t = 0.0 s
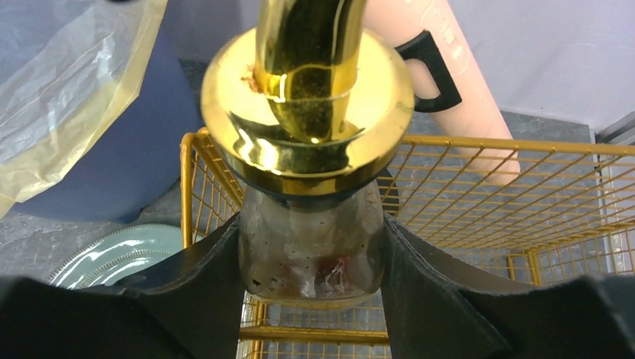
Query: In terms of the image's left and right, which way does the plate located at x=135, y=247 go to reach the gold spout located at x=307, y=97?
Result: right
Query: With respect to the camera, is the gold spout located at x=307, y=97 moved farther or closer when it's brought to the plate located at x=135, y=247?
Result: farther
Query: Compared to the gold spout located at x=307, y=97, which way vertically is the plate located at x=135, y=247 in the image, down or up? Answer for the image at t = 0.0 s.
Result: down
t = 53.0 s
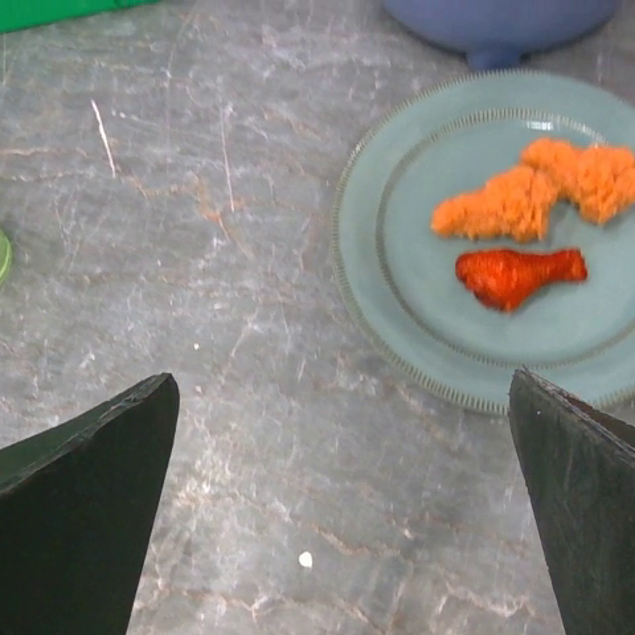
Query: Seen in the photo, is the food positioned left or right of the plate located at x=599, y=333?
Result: left
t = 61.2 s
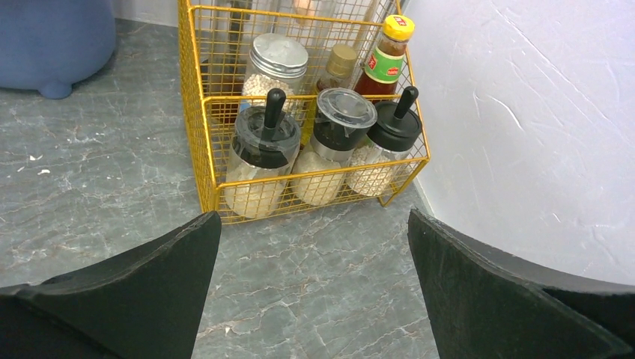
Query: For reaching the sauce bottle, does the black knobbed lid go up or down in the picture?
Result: up
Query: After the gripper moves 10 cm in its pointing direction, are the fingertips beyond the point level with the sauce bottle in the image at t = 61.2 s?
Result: no
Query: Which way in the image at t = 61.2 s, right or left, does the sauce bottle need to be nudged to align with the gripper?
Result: left
